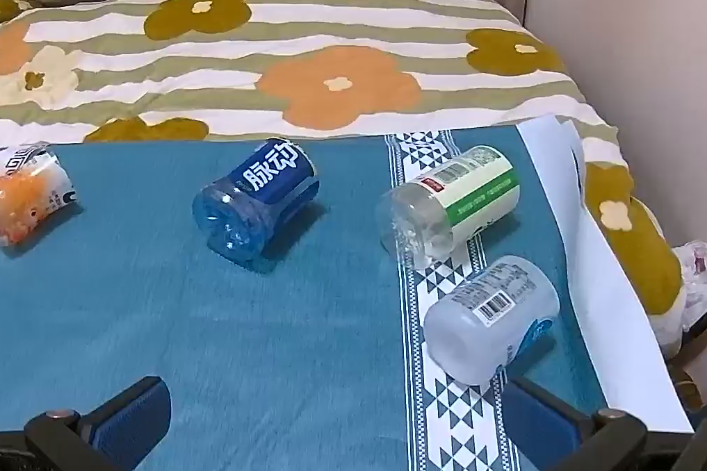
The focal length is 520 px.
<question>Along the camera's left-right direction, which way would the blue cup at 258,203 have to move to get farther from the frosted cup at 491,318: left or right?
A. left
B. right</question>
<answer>A</answer>
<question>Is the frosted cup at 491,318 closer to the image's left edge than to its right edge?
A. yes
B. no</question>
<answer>B</answer>
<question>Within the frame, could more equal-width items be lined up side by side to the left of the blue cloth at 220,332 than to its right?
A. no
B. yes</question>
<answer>A</answer>
